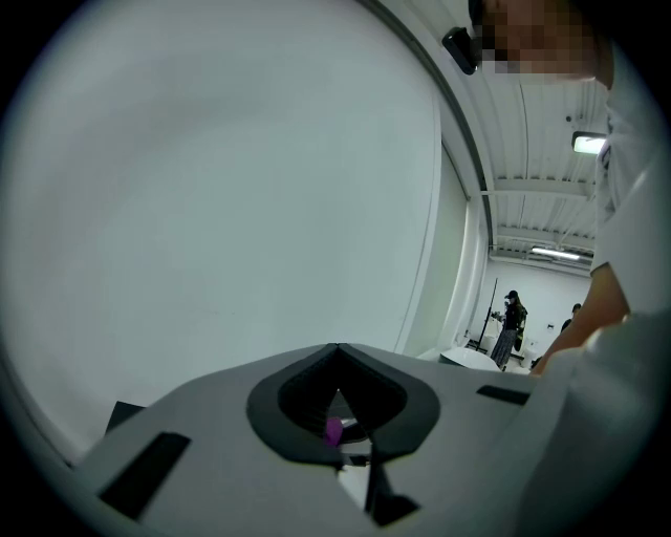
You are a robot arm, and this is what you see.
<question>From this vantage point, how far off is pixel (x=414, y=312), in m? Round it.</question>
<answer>0.71 metres</answer>
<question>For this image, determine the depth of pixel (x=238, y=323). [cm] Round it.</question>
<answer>27 centimetres</answer>
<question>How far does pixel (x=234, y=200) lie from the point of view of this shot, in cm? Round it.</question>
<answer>24 centimetres</answer>
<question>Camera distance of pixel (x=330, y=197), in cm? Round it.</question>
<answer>35 centimetres</answer>
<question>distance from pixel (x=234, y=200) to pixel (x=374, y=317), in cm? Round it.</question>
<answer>51 centimetres</answer>
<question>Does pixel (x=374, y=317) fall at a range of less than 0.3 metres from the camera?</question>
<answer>No</answer>
